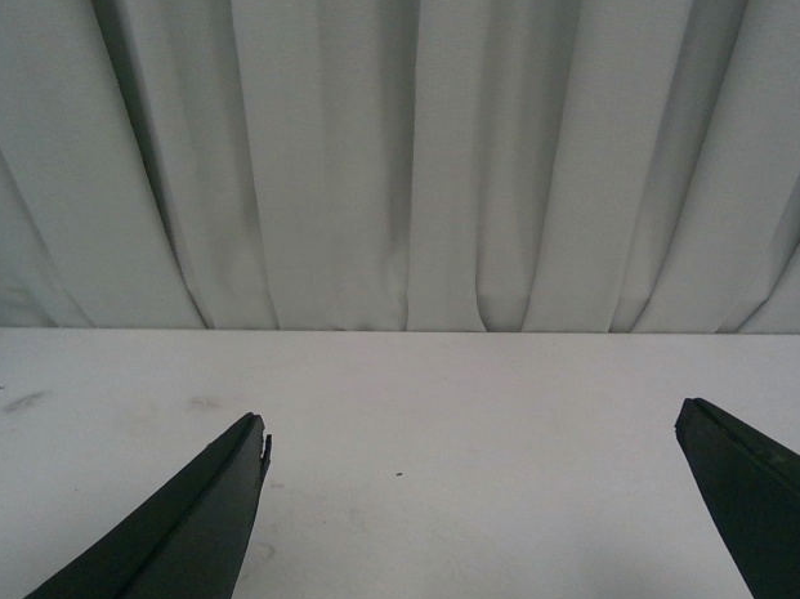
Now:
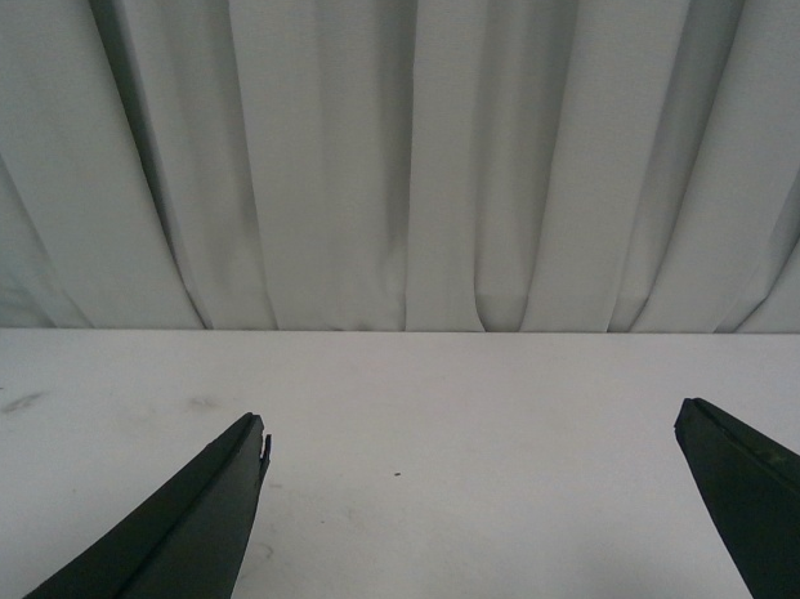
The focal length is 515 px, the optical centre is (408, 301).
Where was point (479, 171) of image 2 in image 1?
[481, 172]
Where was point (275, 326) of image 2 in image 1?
[276, 326]
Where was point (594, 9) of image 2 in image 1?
[597, 9]
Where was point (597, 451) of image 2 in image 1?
[598, 451]
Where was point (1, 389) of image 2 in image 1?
[3, 388]
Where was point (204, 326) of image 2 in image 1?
[205, 326]
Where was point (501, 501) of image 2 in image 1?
[503, 501]
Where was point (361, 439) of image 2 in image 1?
[362, 439]
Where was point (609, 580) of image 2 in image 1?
[611, 580]
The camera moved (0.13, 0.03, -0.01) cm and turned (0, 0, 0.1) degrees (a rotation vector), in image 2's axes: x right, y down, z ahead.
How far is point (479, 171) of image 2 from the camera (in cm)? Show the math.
Match in image 1: (481, 172)
Lens distortion: small
Without the rotation = (481, 172) rotated by (0, 0, -0.1) degrees = (481, 172)
Parallax in x = 481 − 479 = 2 px, too small to triangulate
Depth by eye ≈ 45.9 cm
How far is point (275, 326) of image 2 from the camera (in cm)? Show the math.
Match in image 1: (276, 326)
Lens distortion: small
Without the rotation = (276, 326) rotated by (0, 0, -0.1) degrees = (276, 326)
Parallax in x = 276 − 275 = 1 px, too small to triangulate
Depth by eye ≈ 58.8 cm
